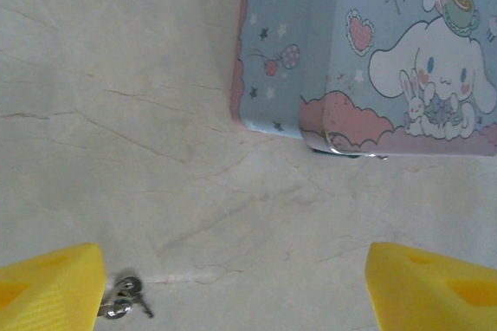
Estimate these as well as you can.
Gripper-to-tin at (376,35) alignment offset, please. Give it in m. right: 0.061, up: 0.046
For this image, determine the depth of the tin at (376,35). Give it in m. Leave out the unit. 0.144
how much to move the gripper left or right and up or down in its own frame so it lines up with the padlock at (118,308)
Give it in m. left: 0.059, down: 0.084
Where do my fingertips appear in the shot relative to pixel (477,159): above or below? below
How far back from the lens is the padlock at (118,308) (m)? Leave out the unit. 0.172
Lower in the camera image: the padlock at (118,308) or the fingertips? the padlock at (118,308)
